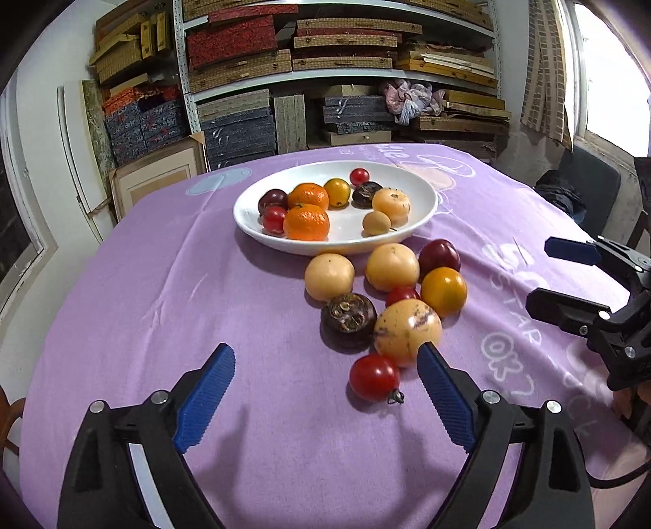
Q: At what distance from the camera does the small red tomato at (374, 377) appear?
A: approximately 0.135 metres
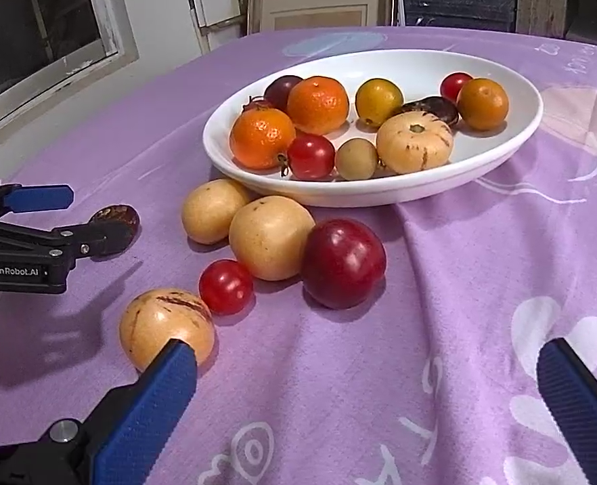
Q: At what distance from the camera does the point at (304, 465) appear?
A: approximately 0.136 metres
